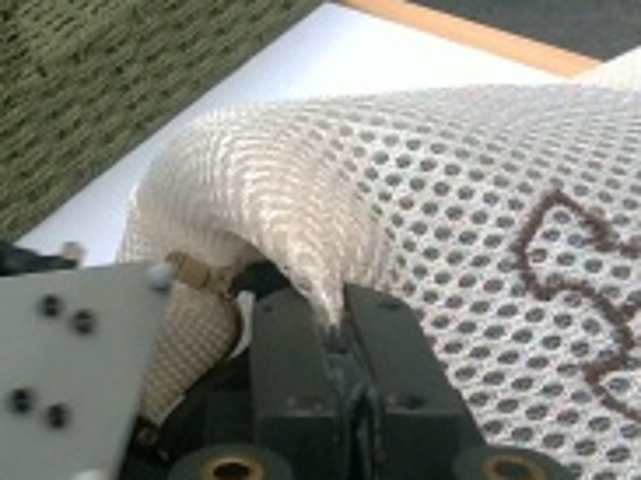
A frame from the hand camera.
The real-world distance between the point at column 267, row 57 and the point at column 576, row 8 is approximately 1252 mm.
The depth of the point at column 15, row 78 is 335 mm.
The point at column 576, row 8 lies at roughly 1540 mm from the camera.
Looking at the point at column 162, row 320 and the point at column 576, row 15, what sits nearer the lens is the point at column 162, row 320.
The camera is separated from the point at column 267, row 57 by 449 mm.
